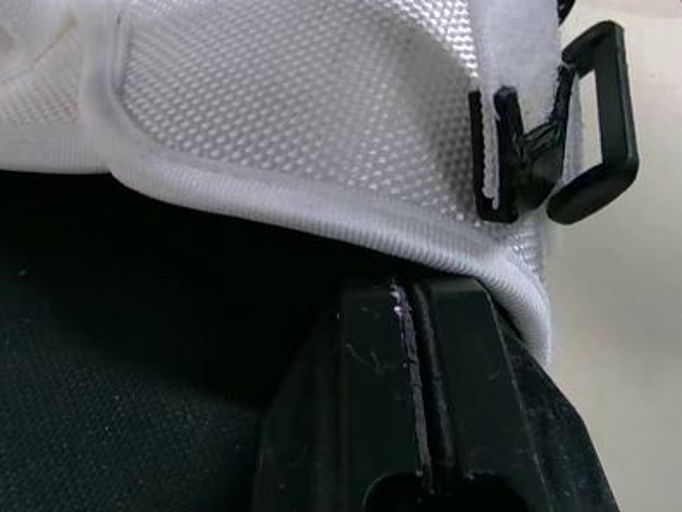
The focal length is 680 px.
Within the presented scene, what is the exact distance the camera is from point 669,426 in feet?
0.415

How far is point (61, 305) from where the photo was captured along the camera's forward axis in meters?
0.101

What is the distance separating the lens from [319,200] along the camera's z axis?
0.083 metres

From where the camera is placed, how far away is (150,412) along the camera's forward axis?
91 millimetres

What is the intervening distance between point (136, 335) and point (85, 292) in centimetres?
1.2

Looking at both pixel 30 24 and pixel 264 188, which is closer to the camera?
pixel 264 188

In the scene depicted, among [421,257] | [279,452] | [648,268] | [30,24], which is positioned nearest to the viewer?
[279,452]

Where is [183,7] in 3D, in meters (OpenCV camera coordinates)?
(-0.025, -0.039, 0.103)

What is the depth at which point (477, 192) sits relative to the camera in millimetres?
88

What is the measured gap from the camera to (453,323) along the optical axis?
69 millimetres

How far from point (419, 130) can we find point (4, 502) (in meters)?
0.069

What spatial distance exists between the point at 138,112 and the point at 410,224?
4.0 centimetres

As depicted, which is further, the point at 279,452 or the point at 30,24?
the point at 30,24

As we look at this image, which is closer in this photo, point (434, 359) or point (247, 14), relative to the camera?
point (434, 359)

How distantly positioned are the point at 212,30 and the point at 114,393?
54 millimetres

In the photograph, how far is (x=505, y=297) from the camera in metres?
0.085

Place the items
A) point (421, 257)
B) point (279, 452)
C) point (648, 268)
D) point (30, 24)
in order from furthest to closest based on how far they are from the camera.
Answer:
point (648, 268) → point (30, 24) → point (421, 257) → point (279, 452)

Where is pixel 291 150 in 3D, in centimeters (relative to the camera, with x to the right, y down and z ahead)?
(-0.6, -1.4, 8.7)

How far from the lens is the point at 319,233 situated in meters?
0.083

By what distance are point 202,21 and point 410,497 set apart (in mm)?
75

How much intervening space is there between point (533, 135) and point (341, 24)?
0.108 feet

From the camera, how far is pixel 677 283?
15.7 cm

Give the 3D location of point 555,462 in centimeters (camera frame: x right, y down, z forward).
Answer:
(1.9, 1.9, 6.2)
